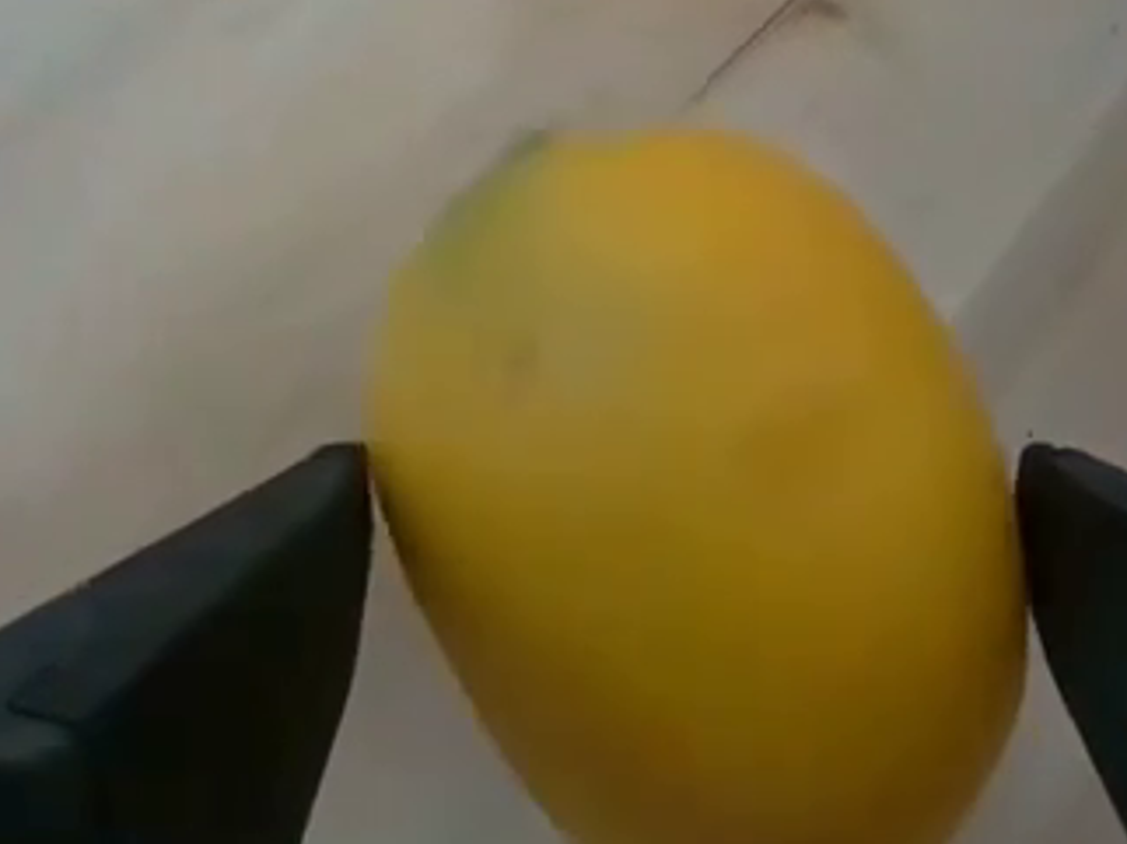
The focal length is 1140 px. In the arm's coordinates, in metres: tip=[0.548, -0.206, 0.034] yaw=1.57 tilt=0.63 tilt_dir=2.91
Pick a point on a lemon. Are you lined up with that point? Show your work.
Lemon: pixel (691, 495)
Where the gripper would land if lowered straight down: (699, 491)
Error right in the picture ≈ -0.006 m
Error up in the picture ≈ -0.002 m
Picture right, in the arm's axes = (cos(yaw), sin(yaw)) = (cos(1.57), sin(1.57)) = (0.001, 1.000)
Picture up, in the arm's axes = (-sin(yaw), cos(yaw)) = (-1.000, 0.001)
Move = error right × picture right + error up × picture up = -0.006 × (0.001, 1.000) + (-0.002) × (-1.000, 0.001) = (0.002, -0.006) m
Goal = tip + move = (0.548, -0.206) + (0.002, -0.006) = (0.550, -0.212) m
Distance to move = √(0.002² + (-0.006)²) = 0.006 m
Lined up (within 0.02 m)? 0.006 < 0.02, so yes
